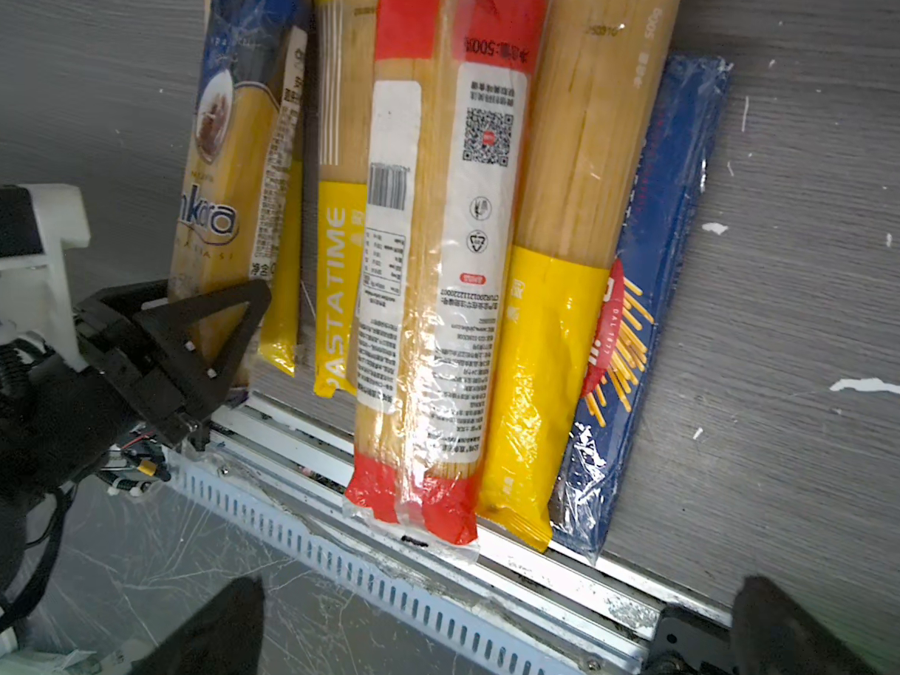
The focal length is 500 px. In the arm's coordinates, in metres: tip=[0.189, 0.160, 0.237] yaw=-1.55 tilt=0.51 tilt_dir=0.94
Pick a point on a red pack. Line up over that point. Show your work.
Red pack: at (440, 253)
Going straight down, the gripper lands at: (668, 347)
Error right in the image ≈ -0.103 m
Error up in the image ≈ 0.053 m
Image right, in the arm's axes = (cos(yaw), sin(yaw)) = (cos(-1.55), sin(-1.55)) = (0.021, -1.000)
Image up, in the arm's axes = (-sin(yaw), cos(yaw)) = (1.000, 0.021)
Move = error right · image right + error up · image up = -0.103 · (0.021, -1.000) + 0.053 · (1.000, 0.021) = (0.051, 0.104) m
Goal = tip + move = (0.189, 0.160) + (0.051, 0.104) = (0.240, 0.264) m
Length of the move = √(0.051² + 0.104²) = 0.116 m
Lined up already (within 0.02 m)? 0.116 ≥ 0.02, so no
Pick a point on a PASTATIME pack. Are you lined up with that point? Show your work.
PASTATIME pack: at (338, 214)
Going straight down, the gripper lands at: (668, 347)
Error right in the image ≈ -0.215 m
Error up in the image ≈ 0.072 m
Image right, in the arm's axes = (cos(yaw), sin(yaw)) = (cos(-1.55), sin(-1.55)) = (0.021, -1.000)
Image up, in the arm's axes = (-sin(yaw), cos(yaw)) = (1.000, 0.021)
Move = error right · image right + error up · image up = -0.215 · (0.021, -1.000) + 0.072 · (1.000, 0.021) = (0.067, 0.217) m
Goal = tip + move = (0.189, 0.160) + (0.067, 0.217) = (0.256, 0.377) m
Length of the move = √(0.067² + 0.217²) = 0.227 m
Lined up (within 0.02 m)? 0.227 ≥ 0.02, so no
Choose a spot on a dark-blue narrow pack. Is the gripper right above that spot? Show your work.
Dark-blue narrow pack: at (653, 253)
Going straight down, the gripper lands at: (668, 347)
Error right in the image ≈ -0.007 m
Error up in the image ≈ 0.054 m
Image right, in the arm's axes = (cos(yaw), sin(yaw)) = (cos(-1.55), sin(-1.55)) = (0.021, -1.000)
Image up, in the arm's axes = (-sin(yaw), cos(yaw)) = (1.000, 0.021)
Move = error right · image right + error up · image up = -0.007 · (0.021, -1.000) + 0.054 · (1.000, 0.021) = (0.054, 0.008) m
Goal = tip + move = (0.189, 0.160) + (0.054, 0.008) = (0.243, 0.168) m
Length of the move = √(0.054² + 0.008²) = 0.055 m
Lined up (within 0.02 m)? 0.055 ≥ 0.02, so no
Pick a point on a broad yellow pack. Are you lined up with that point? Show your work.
Broad yellow pack: at (587, 214)
Going straight down, the gripper lands at: (668, 347)
Error right in the image ≈ -0.037 m
Error up in the image ≈ 0.072 m
Image right, in the arm's axes = (cos(yaw), sin(yaw)) = (cos(-1.55), sin(-1.55)) = (0.021, -1.000)
Image up, in the arm's axes = (-sin(yaw), cos(yaw)) = (1.000, 0.021)
Move = error right · image right + error up · image up = -0.037 · (0.021, -1.000) + 0.072 · (1.000, 0.021) = (0.071, 0.039) m
Goal = tip + move = (0.189, 0.160) + (0.071, 0.039) = (0.260, 0.199) m
Length of the move = √(0.071² + 0.039²) = 0.081 m
Lined up (within 0.02 m)? 0.081 ≥ 0.02, so no
